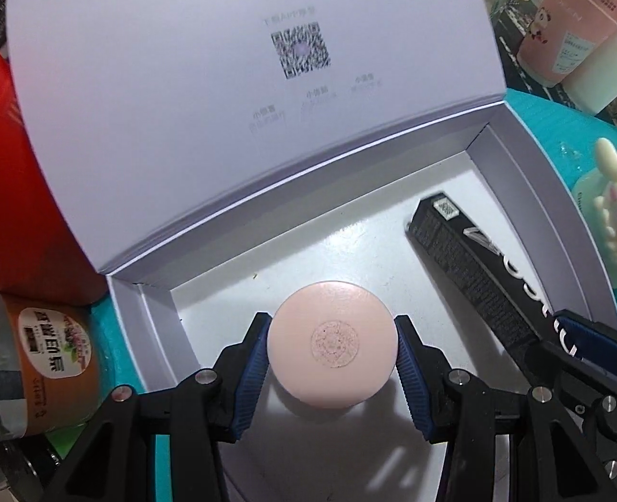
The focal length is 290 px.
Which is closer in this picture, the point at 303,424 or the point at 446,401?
the point at 446,401

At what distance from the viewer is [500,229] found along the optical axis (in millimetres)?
160

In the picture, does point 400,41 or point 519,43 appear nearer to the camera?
point 400,41

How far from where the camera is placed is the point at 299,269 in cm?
15.8

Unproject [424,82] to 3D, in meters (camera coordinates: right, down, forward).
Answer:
(0.050, -0.074, 0.106)

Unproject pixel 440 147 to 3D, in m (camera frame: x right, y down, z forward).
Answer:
(0.074, -0.059, 0.147)

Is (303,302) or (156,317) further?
(156,317)

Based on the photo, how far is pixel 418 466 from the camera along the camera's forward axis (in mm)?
129

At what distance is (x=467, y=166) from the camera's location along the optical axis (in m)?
0.170

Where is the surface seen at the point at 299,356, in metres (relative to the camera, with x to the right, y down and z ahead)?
(-0.004, 0.038, 0.102)

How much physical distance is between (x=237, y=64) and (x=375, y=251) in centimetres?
11.7

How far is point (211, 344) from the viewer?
149 mm

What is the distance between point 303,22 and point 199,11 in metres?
0.039

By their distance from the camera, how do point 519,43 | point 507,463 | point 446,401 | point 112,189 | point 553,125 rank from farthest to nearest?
point 519,43 → point 553,125 → point 507,463 → point 112,189 → point 446,401

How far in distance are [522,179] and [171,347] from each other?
0.214 m

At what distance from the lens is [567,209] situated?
114 millimetres

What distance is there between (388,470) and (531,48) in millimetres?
393

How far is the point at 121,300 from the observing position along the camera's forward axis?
105mm

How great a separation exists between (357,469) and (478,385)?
0.108 metres

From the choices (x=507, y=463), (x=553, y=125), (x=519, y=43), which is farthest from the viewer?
(x=519, y=43)

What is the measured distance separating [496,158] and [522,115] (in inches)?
3.56

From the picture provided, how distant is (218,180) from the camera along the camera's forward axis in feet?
0.333

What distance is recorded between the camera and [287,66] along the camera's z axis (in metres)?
0.090
